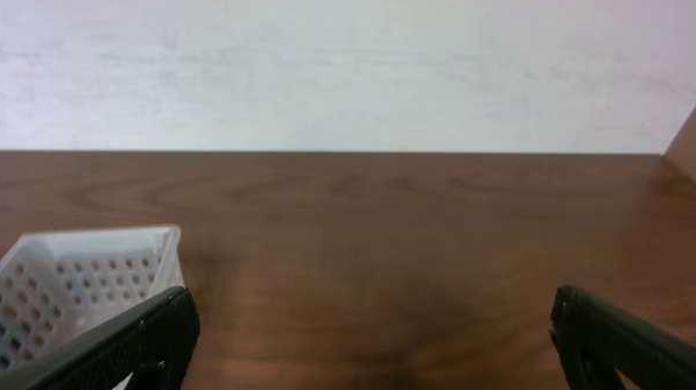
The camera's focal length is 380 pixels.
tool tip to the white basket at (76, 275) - 0.34 m
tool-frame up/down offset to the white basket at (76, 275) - down 0.14 m
